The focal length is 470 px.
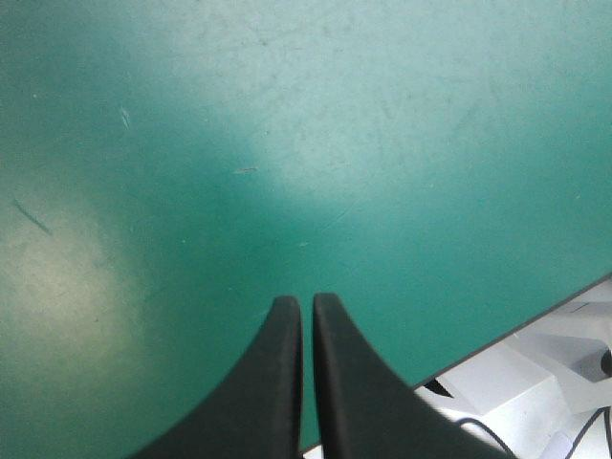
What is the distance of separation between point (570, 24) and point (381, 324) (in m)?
0.157

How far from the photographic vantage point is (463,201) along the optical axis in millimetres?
215

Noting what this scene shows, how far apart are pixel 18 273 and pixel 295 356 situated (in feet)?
0.504

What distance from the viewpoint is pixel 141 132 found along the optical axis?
0.191m

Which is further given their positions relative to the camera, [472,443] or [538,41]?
[538,41]

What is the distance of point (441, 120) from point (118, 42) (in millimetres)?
136

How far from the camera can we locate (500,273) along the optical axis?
0.223 meters

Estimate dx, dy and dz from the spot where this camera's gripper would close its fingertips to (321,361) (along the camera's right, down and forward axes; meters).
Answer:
(0.002, -0.001, -0.026)

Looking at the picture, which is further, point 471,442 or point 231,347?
point 231,347

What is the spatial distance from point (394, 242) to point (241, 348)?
8.3 cm

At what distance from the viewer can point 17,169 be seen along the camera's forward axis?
186mm

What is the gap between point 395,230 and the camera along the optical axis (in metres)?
0.212

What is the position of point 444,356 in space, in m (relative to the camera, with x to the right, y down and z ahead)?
(0.067, 0.072, 0.226)

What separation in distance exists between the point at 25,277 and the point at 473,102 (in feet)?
0.662

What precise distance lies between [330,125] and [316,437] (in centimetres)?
14.5

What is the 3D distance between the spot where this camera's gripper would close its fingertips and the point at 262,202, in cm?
9.0

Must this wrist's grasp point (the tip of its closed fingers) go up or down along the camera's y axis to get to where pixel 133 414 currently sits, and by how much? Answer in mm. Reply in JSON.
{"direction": "down", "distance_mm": 60}

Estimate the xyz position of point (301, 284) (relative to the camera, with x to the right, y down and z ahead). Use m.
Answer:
(0.000, 0.035, 0.210)

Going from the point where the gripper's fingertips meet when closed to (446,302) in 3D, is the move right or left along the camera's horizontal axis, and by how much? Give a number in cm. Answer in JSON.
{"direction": "right", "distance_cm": 6.6}

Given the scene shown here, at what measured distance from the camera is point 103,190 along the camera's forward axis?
0.192m

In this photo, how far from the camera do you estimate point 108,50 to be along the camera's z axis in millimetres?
184

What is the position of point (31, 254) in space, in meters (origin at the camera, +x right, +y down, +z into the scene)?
(-0.109, 0.020, 0.193)

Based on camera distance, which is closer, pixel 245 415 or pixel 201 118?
pixel 245 415

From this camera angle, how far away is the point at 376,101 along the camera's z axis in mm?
202

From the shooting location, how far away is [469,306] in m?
0.224
